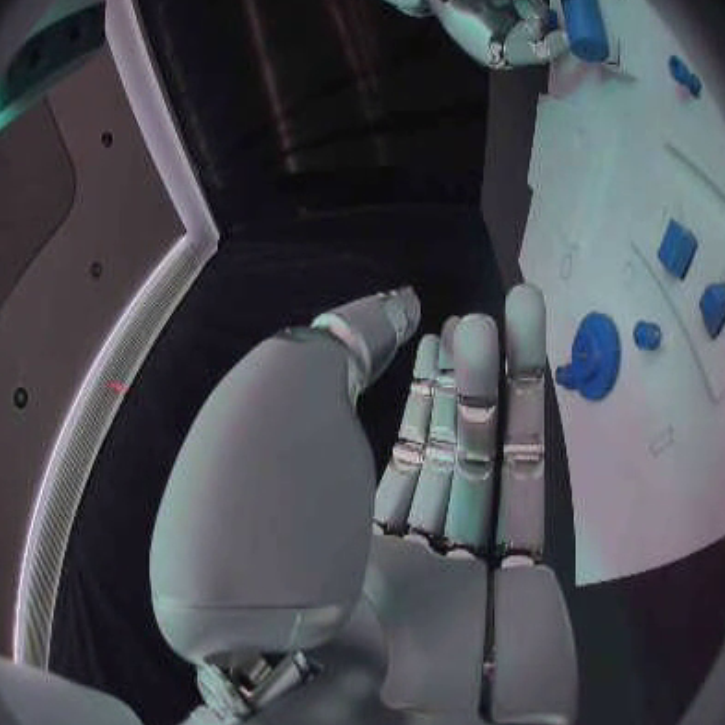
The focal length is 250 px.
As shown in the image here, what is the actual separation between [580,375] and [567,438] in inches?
2.62

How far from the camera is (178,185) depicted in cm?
107.3

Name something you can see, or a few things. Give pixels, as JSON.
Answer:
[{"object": "blocks", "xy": [679, 248]}, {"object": "disc", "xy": [593, 356]}]

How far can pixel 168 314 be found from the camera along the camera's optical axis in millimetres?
1077

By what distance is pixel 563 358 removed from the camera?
220mm

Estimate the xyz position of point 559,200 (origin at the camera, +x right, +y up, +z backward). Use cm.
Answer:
(21.4, 14.5, -20.6)

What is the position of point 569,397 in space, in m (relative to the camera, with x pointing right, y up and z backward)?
(0.220, -0.025, -0.214)

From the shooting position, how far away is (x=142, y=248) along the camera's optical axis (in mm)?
974

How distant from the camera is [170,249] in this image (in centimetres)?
110.9

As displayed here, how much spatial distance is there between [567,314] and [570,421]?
0.089 m

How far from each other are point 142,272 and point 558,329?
1.597m

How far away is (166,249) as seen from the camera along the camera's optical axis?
42.97 inches

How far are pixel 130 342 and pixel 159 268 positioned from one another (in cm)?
34.8

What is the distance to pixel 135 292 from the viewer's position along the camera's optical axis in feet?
3.169

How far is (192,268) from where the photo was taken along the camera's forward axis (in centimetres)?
119.7
